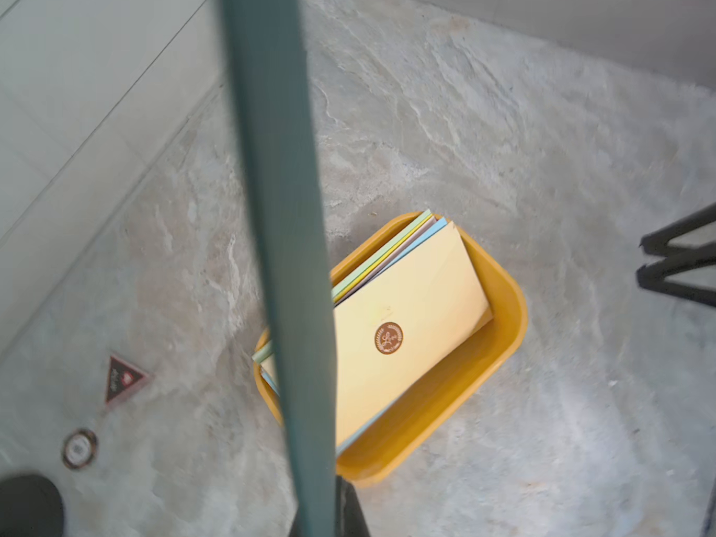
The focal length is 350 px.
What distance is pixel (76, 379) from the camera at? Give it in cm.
about 37.2 centimeters
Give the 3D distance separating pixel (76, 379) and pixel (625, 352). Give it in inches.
about 23.6 inches
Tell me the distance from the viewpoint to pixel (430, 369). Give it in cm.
about 36.5 centimeters
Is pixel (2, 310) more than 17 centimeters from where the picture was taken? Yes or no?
yes
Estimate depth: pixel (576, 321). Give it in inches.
about 15.4 inches
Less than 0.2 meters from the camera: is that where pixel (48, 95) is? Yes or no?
no
